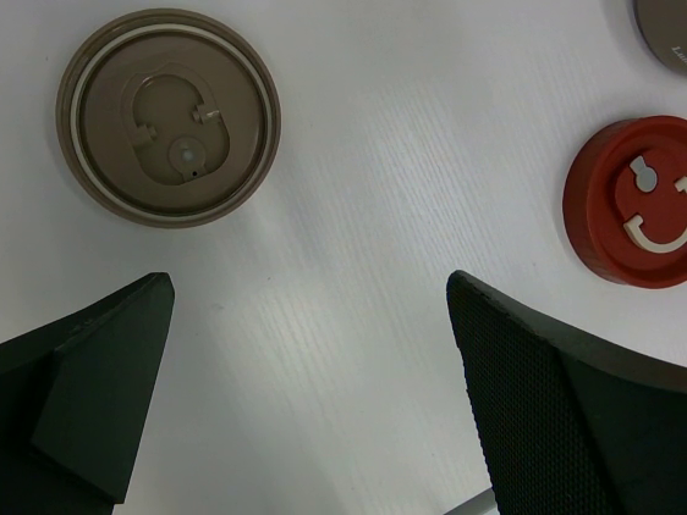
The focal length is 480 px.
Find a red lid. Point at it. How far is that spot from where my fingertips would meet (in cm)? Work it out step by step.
Where the fingertips would meet: at (305, 284), depth ≈ 14.9 cm
Red lid: at (626, 186), depth ≈ 30.2 cm
Forward = object depth - fingertip depth = 30.2 - 14.9 = 15.3 cm
Right of the fingertips ≈ 20.7 cm
Down from the fingertips ≈ -4.3 cm
Distance = √(forward² + right² + down²) = √(15.3² + 20.7² + (-4.3)²) = 26.1 cm
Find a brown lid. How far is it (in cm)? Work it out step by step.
Pixel: (169, 105)
Edge pixels: (58, 118), (279, 118)
Apparent size = 279 - 58 = 221 px
True size ≈ 11.6 cm
Depth = focal length · true size / apparent size = 480 · 11.6 / 221 = 25.2 cm
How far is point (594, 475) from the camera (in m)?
0.072
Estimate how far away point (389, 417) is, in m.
0.298
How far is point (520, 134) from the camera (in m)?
0.303
